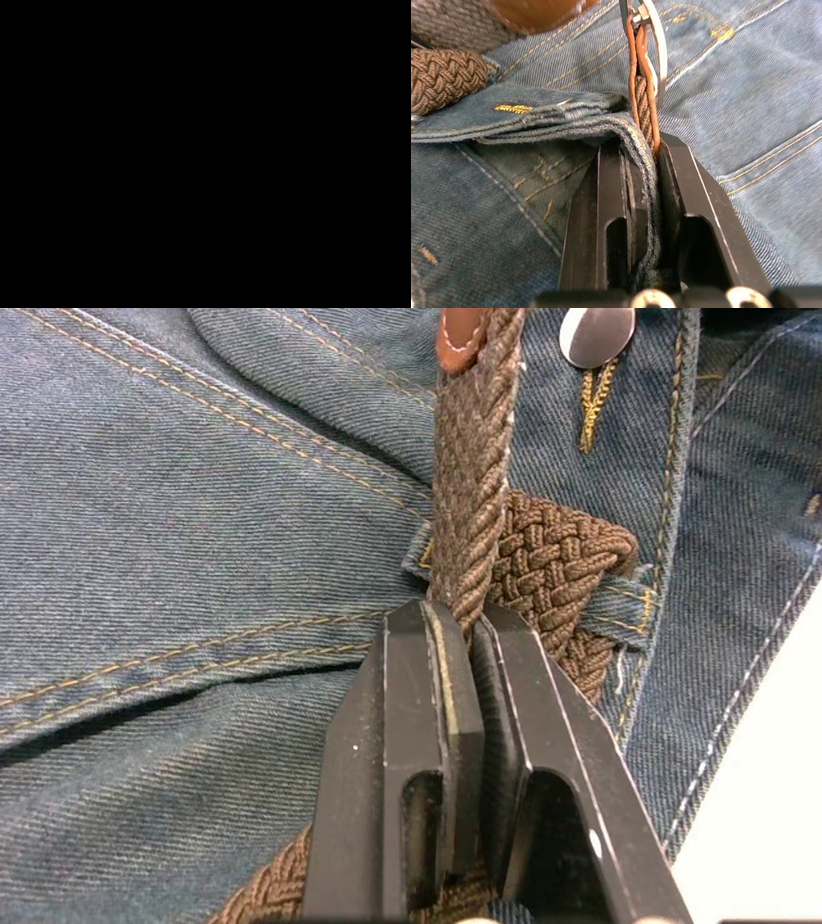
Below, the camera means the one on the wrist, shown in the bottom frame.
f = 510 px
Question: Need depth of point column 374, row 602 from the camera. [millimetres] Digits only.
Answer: 105

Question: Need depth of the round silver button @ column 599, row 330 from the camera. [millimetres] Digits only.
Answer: 108

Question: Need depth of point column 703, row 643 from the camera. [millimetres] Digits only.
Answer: 103

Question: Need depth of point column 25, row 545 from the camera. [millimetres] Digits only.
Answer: 101

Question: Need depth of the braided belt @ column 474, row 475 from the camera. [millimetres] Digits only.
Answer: 78

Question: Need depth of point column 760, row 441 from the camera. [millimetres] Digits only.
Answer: 117

